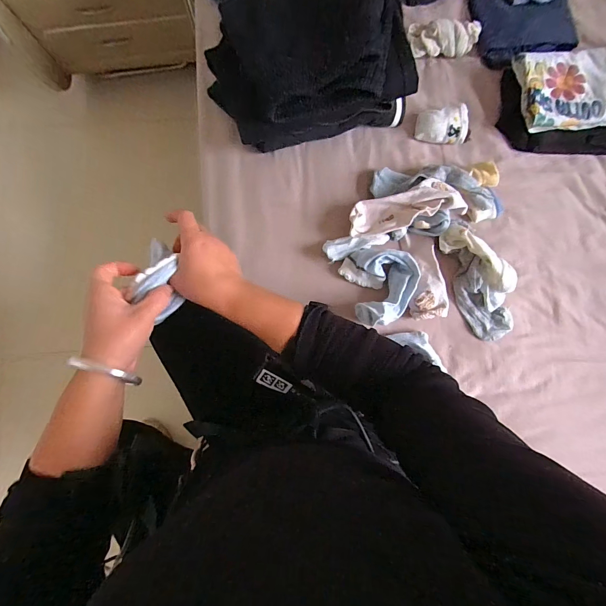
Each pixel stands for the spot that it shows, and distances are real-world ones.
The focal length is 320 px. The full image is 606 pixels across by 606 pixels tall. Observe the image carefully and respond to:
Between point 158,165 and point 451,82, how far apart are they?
126.0cm

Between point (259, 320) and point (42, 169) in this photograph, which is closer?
point (259, 320)

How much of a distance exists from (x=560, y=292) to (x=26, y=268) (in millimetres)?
1712

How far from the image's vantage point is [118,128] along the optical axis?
4.386 feet

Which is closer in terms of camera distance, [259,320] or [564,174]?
[259,320]

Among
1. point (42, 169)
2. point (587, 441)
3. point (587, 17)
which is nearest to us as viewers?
point (587, 441)

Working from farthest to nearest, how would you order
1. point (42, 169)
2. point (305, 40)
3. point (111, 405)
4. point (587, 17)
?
1. point (42, 169)
2. point (587, 17)
3. point (305, 40)
4. point (111, 405)

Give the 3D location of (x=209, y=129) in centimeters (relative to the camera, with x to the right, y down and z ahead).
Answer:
(-17.4, -32.3, 60.8)

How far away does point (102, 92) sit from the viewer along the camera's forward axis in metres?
1.246

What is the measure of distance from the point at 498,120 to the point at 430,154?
14.3cm

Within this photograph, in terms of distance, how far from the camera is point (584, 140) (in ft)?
1.832

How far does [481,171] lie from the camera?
518mm

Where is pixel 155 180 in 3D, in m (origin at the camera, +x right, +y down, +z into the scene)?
(-0.662, -0.547, 1.464)

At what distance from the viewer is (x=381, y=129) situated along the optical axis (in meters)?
0.576

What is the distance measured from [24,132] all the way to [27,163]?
110mm

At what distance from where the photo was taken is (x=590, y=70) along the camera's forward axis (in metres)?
0.525

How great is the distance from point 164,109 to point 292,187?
1105 millimetres

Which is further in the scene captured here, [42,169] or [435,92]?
[42,169]

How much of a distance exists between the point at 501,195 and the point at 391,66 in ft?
0.897

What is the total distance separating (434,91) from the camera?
0.593m

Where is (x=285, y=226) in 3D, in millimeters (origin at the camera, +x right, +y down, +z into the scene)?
(-30, -133, 562)

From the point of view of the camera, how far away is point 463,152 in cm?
56.2

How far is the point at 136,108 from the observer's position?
1.311m
